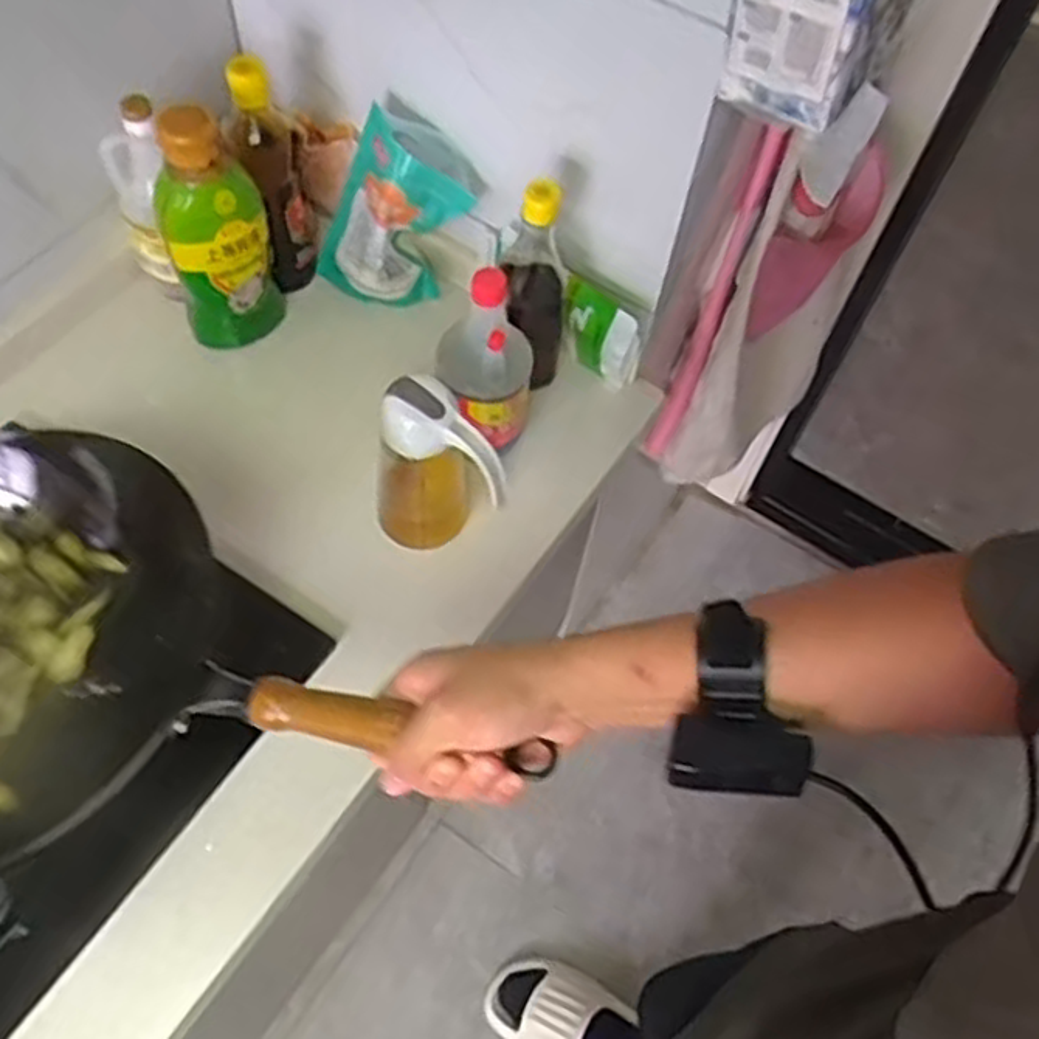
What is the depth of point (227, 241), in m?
0.93
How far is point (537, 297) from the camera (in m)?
0.91
